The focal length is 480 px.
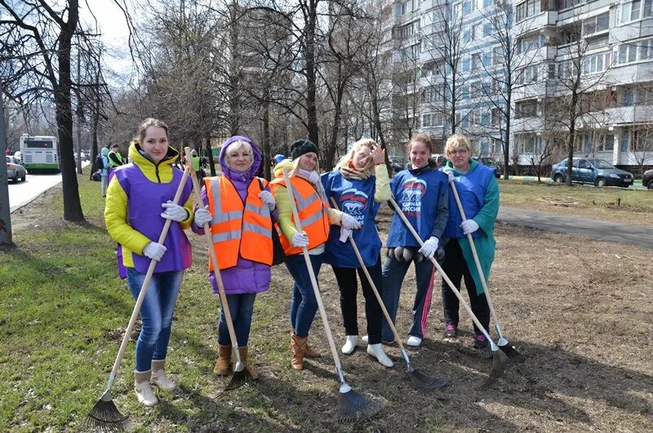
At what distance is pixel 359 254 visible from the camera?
392 cm

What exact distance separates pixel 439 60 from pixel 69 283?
133 feet

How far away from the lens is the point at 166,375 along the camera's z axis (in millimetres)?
3877

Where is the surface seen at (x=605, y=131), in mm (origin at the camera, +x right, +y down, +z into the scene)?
(17794, -5445, 30797)

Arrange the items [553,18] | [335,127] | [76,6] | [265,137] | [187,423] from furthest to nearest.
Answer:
[553,18], [265,137], [335,127], [76,6], [187,423]

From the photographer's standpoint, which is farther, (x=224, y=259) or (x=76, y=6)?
(x=76, y=6)

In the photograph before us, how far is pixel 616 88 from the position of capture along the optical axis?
32.8 m

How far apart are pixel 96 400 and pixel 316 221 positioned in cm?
206

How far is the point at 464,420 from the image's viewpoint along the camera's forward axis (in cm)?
324

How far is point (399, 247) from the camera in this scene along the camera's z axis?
4211 mm

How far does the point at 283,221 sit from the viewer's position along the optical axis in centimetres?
377

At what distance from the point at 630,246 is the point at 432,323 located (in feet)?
20.0

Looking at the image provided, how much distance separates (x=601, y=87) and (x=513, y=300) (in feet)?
104

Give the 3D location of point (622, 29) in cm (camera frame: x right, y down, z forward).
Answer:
(1961, -1236, 3197)

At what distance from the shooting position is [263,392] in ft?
11.9

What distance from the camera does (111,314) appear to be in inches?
206

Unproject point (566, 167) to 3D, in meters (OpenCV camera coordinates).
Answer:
(13.39, -2.71, 26.97)

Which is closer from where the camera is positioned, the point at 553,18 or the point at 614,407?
the point at 614,407

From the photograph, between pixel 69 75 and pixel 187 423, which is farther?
pixel 69 75

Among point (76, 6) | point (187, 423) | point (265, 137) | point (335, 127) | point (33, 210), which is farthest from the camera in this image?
point (265, 137)

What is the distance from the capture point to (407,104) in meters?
31.9

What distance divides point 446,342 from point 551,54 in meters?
36.7

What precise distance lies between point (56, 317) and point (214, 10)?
6.93 metres
